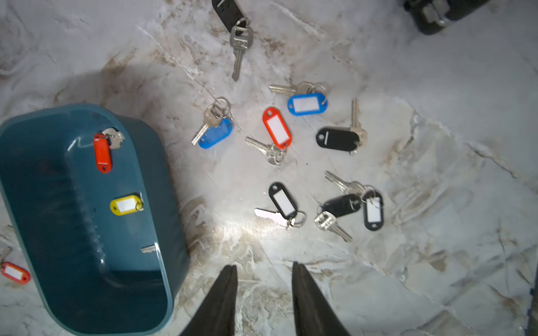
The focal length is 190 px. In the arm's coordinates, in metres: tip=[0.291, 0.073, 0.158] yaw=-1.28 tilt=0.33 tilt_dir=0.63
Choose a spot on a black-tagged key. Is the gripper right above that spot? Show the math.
Black-tagged key: pixel (279, 194)
Going straight down, the gripper lands at: (279, 192)
Error right in the picture: about -0.001 m
Error up in the picture: about -0.002 m
Picture right, in the arm's axes = (cos(yaw), sin(yaw)) = (cos(-1.28), sin(-1.28)) = (0.287, -0.958)
Picture up, in the arm's axes = (-sin(yaw), cos(yaw)) = (0.958, 0.287)
Move = error right * picture right + error up * picture up = -0.001 * (0.287, -0.958) + (-0.002) * (0.958, 0.287) = (-0.002, 0.000) m
New position = tip + move = (0.291, 0.073) + (-0.002, 0.000) = (0.289, 0.073) m
Distance to move = sqrt((-0.002)^2 + 0.000^2) = 0.002 m
Lined up (within 0.02 m)? 0.002 < 0.02, so yes
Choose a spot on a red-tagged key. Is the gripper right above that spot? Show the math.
Red-tagged key: pixel (275, 125)
Going straight down, the gripper lands at: (279, 192)
Error right in the picture: about -0.006 m
Error up in the picture: about 0.077 m
Picture right, in the arm's axes = (cos(yaw), sin(yaw)) = (cos(-1.28), sin(-1.28)) = (0.287, -0.958)
Picture up, in the arm's axes = (-sin(yaw), cos(yaw)) = (0.958, 0.287)
Move = error right * picture right + error up * picture up = -0.006 * (0.287, -0.958) + 0.077 * (0.958, 0.287) = (0.072, 0.028) m
New position = tip + move = (0.291, 0.073) + (0.072, 0.028) = (0.363, 0.101) m
Distance to move = sqrt(0.072^2 + 0.028^2) = 0.077 m
Lined up (within 0.02 m)? 0.077 >= 0.02, so no
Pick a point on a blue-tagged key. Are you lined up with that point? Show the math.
Blue-tagged key: pixel (303, 104)
Going straight down, the gripper lands at: (279, 192)
Error right in the picture: about 0.025 m
Error up in the picture: about 0.098 m
Picture right, in the arm's axes = (cos(yaw), sin(yaw)) = (cos(-1.28), sin(-1.28)) = (0.287, -0.958)
Picture up, in the arm's axes = (-sin(yaw), cos(yaw)) = (0.958, 0.287)
Move = error right * picture right + error up * picture up = 0.025 * (0.287, -0.958) + 0.098 * (0.958, 0.287) = (0.101, 0.004) m
New position = tip + move = (0.291, 0.073) + (0.101, 0.004) = (0.392, 0.077) m
Distance to move = sqrt(0.101^2 + 0.004^2) = 0.101 m
Lined up (within 0.02 m)? 0.101 >= 0.02, so no
